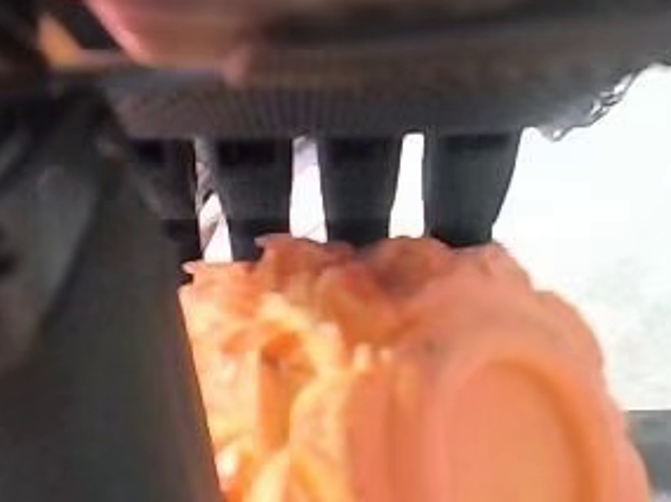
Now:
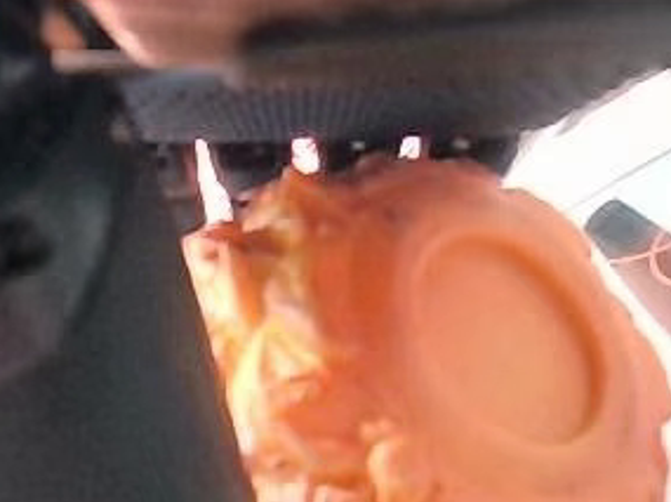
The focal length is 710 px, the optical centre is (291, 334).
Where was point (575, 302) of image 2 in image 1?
moved
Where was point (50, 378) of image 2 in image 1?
on the gripper
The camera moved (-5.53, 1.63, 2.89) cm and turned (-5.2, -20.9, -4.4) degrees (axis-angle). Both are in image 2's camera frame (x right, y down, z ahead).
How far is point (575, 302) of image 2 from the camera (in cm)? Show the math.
Same point in image 1: it moved, so can't triangulate
Depth ≈ 9.6 cm
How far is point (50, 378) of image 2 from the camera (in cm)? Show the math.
Same point in image 1: it moves with the camera, so can't triangulate
Depth ≈ 4.9 cm
